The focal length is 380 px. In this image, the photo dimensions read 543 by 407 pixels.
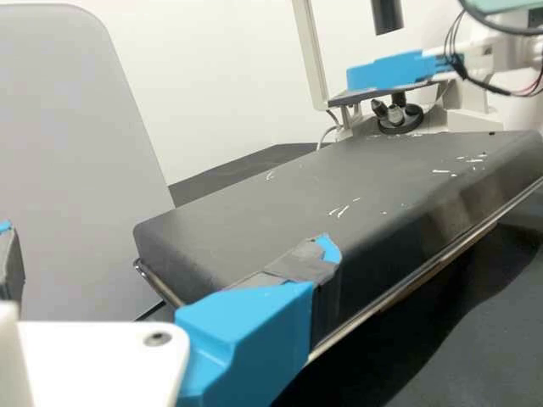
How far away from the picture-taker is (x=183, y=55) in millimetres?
1100

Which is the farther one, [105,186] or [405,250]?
[105,186]

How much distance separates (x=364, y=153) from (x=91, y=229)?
1.075 ft

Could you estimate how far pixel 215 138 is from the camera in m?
1.198

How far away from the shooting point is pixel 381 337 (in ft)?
1.079

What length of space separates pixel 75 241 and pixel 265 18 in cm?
98.4

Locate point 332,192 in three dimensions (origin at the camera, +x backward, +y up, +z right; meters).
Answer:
(-0.362, 0.012, 0.060)

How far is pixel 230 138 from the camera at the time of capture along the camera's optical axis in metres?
1.231

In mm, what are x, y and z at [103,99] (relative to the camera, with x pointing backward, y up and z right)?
(-418, 115, -180)

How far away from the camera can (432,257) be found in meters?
0.290

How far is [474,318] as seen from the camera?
322mm

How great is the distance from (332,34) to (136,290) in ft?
2.794

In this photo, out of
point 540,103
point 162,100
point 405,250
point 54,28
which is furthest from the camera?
point 162,100

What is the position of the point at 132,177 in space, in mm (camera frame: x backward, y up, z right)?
(-445, 32, -160)

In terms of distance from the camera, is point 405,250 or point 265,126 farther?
point 265,126

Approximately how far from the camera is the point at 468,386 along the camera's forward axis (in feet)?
0.869

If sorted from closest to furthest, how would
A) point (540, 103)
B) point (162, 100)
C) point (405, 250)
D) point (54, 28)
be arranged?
point (405, 250)
point (54, 28)
point (540, 103)
point (162, 100)

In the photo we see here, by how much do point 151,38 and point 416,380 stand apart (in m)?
1.047

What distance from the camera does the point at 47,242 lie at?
0.391 metres

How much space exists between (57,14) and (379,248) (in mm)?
379

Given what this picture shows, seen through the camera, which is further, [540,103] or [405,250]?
[540,103]

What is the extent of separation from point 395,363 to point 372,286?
0.281ft

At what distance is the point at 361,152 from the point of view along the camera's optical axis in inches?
18.85
